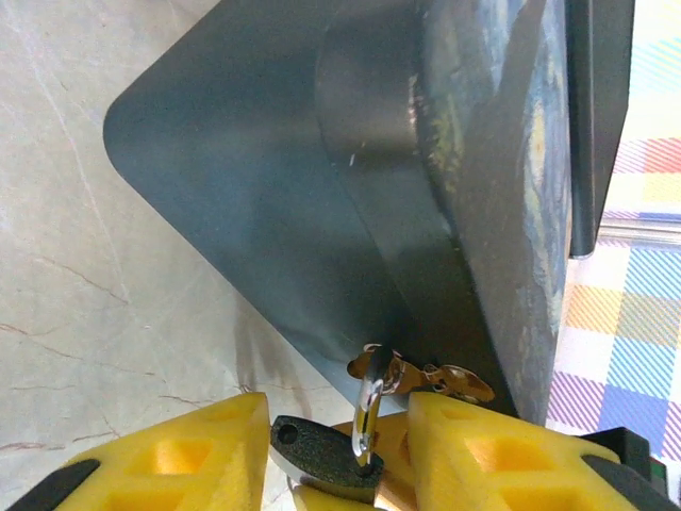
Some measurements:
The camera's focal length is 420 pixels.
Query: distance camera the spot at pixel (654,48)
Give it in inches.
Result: About 18 inches
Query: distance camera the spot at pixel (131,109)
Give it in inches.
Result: About 4 inches
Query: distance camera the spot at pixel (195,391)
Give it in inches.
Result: About 5 inches
